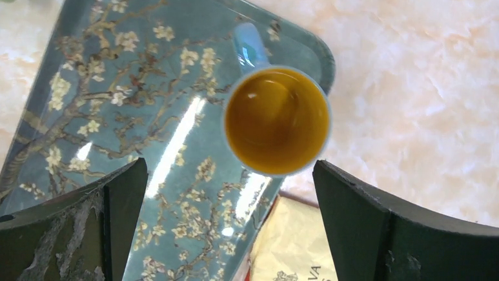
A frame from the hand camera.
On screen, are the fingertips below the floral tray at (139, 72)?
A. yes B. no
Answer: A.
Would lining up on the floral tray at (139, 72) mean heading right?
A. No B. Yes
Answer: A.
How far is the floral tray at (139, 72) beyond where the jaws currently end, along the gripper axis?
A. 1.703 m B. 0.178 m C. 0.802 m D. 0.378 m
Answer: B.
